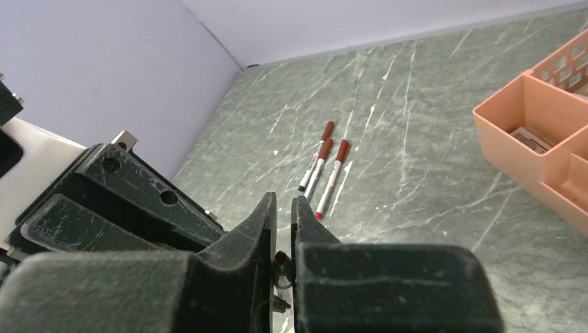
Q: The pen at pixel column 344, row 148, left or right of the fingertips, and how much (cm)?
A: Best guess: 7.9 cm to the right.
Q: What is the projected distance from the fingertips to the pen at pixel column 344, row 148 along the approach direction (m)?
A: That'd be 0.262 m.
